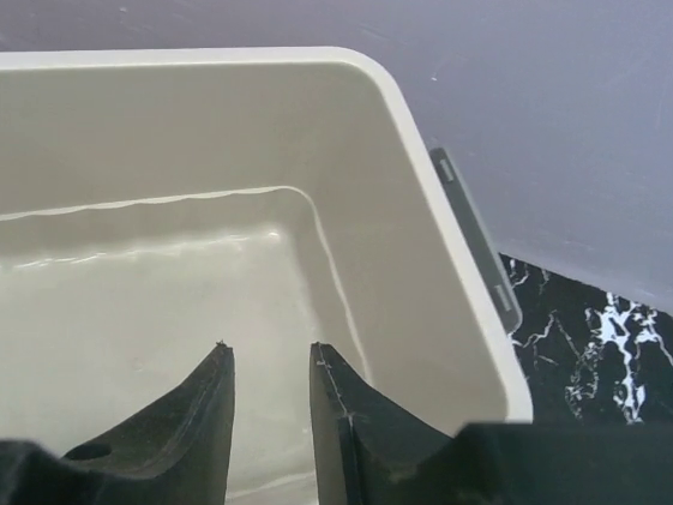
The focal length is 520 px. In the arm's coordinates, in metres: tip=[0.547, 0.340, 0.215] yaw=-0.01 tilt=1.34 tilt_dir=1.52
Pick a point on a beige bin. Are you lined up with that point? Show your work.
Beige bin: at (131, 293)
Spot straight below the gripper: (201, 450)
Offset right in the image ≈ -0.051 m
Offset up in the image ≈ 0.095 m
Image right, in the arm's axes = (cos(yaw), sin(yaw)) = (cos(-0.01), sin(-0.01)) = (1.000, -0.010)
Image up, in the arm's axes = (-sin(yaw), cos(yaw)) = (0.010, 1.000)
Move = offset right * image right + offset up * image up = -0.051 * (1.000, -0.010) + 0.095 * (0.010, 1.000) = (-0.050, 0.096) m
Goal = tip + move = (0.547, 0.340) + (-0.050, 0.096) = (0.497, 0.436) m
Length of the move = sqrt((-0.050)^2 + 0.096^2) = 0.108 m
Lined up (within 0.02 m)? 0.108 >= 0.02, so no
